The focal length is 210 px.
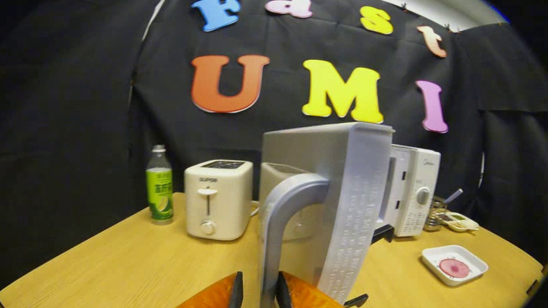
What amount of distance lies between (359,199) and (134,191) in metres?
0.87

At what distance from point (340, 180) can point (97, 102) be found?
83.1cm

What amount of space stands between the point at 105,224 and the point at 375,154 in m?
0.88

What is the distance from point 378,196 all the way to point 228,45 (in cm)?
89.5

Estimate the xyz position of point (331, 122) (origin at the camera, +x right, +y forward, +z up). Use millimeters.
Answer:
(220, 782, 140)

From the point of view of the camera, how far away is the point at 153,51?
0.70 meters

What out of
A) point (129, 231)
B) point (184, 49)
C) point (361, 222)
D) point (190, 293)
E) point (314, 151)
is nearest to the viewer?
point (361, 222)

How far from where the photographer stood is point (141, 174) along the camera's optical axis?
2.361 ft

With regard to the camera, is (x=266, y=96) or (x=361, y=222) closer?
(x=361, y=222)

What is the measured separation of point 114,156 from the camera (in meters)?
0.62

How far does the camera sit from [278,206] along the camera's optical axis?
0.355 feet

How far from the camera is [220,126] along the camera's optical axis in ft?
2.47

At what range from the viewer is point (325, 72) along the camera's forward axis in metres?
0.79

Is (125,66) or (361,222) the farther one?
(125,66)

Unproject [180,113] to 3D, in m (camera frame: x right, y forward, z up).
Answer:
(-0.349, 0.734, 0.185)

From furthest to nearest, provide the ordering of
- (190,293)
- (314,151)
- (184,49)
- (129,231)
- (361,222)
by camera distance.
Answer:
(184,49), (129,231), (190,293), (314,151), (361,222)

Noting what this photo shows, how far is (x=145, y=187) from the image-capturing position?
28.56 inches

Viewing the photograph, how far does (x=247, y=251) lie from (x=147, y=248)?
199 mm

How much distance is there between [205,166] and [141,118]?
1.651 ft

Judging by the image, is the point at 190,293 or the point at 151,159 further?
the point at 151,159

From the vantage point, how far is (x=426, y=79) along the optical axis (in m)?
0.77

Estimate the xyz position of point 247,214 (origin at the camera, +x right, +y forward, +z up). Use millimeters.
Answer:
(-60, 460, -156)

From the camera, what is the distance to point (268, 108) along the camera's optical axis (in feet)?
2.54
